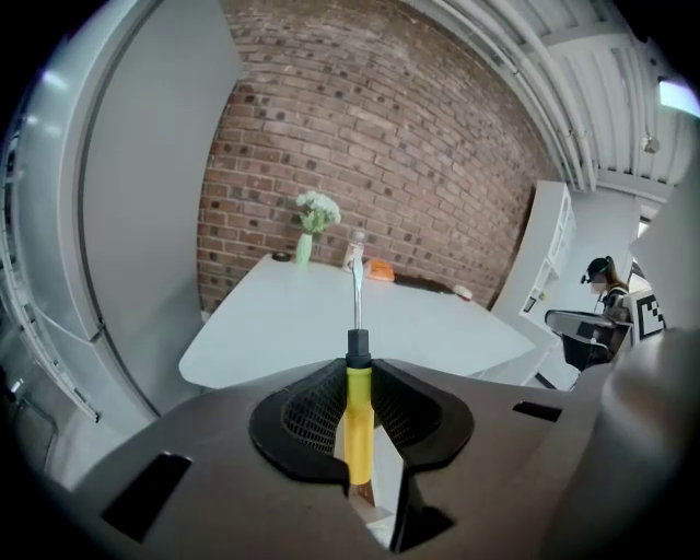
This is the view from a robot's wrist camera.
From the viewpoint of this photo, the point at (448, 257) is 957 mm away.
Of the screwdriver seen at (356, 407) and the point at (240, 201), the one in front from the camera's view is the screwdriver seen at (356, 407).
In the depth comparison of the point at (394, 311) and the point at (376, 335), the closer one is the point at (376, 335).
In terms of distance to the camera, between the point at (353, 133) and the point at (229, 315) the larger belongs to the point at (353, 133).
